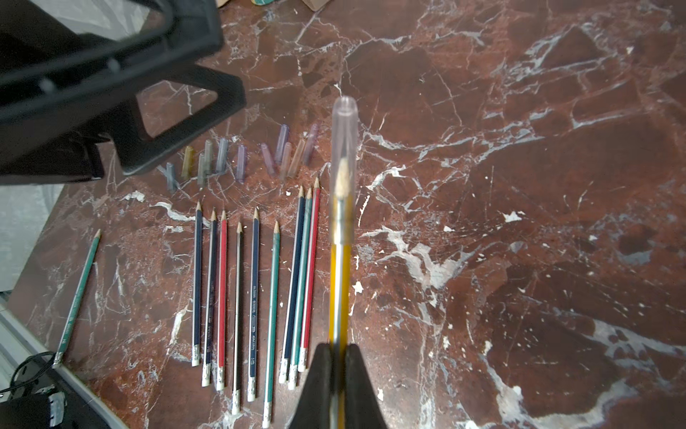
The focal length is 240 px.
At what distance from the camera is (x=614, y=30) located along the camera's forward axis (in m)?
0.211

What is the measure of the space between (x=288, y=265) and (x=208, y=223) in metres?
0.131

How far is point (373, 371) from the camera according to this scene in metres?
0.205

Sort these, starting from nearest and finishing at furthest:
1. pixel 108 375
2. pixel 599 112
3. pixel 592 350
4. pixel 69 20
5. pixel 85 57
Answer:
pixel 85 57 → pixel 592 350 → pixel 599 112 → pixel 108 375 → pixel 69 20

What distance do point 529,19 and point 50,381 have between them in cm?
68.9

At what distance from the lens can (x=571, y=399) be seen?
16.2 cm

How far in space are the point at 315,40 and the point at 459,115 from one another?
21.9 centimetres

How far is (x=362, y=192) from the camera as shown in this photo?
25.1cm

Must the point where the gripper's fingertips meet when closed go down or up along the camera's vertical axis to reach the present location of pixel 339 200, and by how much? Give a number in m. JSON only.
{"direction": "up", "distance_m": 0.056}

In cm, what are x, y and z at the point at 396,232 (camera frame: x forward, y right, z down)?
(22.9, 5.8, 1.4)

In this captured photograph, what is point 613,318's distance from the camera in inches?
6.53

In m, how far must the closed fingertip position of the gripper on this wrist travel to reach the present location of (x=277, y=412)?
0.181

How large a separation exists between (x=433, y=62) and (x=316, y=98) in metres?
0.138

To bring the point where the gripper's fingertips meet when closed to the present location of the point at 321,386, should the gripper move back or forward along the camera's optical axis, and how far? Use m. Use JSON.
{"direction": "back", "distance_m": 0.025}

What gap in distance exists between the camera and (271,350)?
23.4 centimetres

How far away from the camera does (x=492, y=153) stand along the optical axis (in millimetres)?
218

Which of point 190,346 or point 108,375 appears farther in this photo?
point 108,375

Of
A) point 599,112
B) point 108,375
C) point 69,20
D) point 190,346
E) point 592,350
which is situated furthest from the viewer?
point 69,20

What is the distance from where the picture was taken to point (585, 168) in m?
0.193

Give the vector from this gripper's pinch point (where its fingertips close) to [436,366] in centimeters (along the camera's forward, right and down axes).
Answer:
(9.7, 8.0, 6.0)

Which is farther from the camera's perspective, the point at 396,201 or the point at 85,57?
the point at 396,201

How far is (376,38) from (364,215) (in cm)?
21.1

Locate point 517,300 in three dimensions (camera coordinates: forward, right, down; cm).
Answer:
(18.6, 14.1, 6.0)

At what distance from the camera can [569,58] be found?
217 mm

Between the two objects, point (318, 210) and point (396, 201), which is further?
point (318, 210)

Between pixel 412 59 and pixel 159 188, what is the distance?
1.250ft

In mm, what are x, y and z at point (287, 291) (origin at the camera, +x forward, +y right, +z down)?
(251, -50, 72)
